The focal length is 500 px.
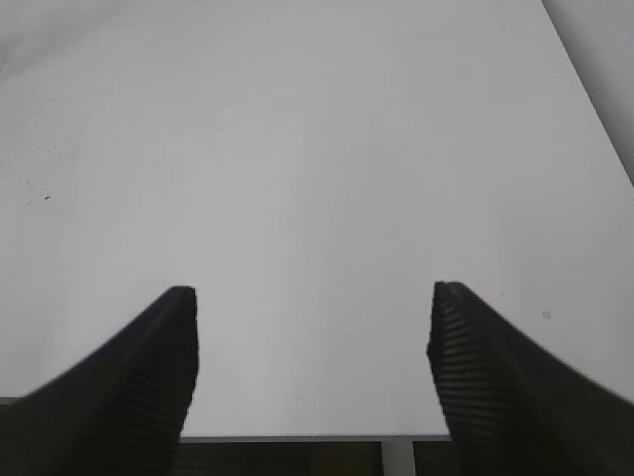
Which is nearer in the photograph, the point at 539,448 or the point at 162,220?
the point at 539,448

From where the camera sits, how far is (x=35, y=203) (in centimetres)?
42.0

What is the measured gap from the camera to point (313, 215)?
42.2 cm

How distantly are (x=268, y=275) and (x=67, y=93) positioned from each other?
287 mm

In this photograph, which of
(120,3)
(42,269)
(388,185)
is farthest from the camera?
(120,3)

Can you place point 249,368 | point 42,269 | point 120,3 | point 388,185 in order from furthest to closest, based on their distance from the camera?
point 120,3 → point 388,185 → point 42,269 → point 249,368

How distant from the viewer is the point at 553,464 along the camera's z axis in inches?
2.57

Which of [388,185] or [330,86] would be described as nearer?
[388,185]

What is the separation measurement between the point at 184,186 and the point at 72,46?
0.236 m

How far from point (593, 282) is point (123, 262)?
0.363 metres

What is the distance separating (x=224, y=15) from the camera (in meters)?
0.572

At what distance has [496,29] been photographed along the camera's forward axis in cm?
57.3

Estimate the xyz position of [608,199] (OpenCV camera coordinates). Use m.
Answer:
(0.255, -0.033, 0.440)

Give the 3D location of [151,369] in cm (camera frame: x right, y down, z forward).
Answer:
(-2.9, 2.3, 9.2)

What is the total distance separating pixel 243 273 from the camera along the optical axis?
390 millimetres

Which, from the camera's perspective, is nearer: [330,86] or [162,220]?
[162,220]

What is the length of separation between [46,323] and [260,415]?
16.6cm

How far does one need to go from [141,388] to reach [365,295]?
0.303 m

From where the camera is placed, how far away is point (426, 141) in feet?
1.551

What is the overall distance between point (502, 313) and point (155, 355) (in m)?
0.332

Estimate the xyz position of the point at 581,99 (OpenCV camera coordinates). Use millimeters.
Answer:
(270, -142, 511)

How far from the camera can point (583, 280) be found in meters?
0.395

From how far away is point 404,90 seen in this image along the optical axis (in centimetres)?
51.1
